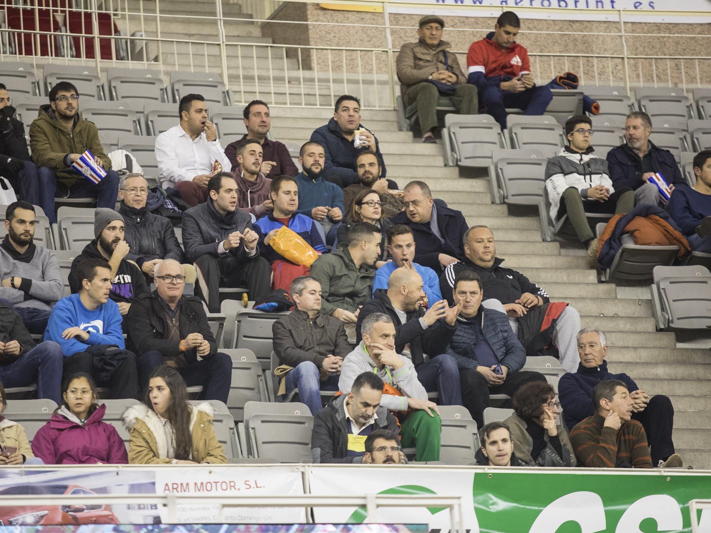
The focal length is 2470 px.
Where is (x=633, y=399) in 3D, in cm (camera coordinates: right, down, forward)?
(152, 73, 1352)

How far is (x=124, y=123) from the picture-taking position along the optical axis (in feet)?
61.5

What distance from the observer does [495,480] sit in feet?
34.6

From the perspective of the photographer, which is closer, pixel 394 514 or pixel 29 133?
pixel 394 514

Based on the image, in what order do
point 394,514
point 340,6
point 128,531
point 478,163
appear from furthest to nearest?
point 340,6, point 478,163, point 394,514, point 128,531

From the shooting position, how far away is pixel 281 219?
16.1m

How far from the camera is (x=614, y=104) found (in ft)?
72.3

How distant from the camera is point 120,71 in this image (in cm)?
2007

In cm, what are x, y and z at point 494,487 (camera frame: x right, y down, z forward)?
(60, 95, 1056)

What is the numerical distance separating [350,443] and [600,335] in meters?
2.55

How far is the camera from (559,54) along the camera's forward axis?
23381mm

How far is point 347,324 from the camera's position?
14.5 m

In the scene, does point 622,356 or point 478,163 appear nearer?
point 622,356

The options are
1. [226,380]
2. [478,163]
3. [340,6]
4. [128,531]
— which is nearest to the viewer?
[128,531]

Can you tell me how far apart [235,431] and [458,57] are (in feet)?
39.9

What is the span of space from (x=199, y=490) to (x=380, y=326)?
10.3ft

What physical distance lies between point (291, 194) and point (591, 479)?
5702mm

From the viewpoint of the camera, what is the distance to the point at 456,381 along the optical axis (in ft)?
44.6

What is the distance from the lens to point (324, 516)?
986cm

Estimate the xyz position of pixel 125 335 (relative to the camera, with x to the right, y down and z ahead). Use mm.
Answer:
(-1293, 386, 13863)

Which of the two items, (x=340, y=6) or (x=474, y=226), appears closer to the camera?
(x=474, y=226)

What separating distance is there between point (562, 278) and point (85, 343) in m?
5.47

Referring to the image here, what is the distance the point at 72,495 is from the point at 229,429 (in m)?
4.00
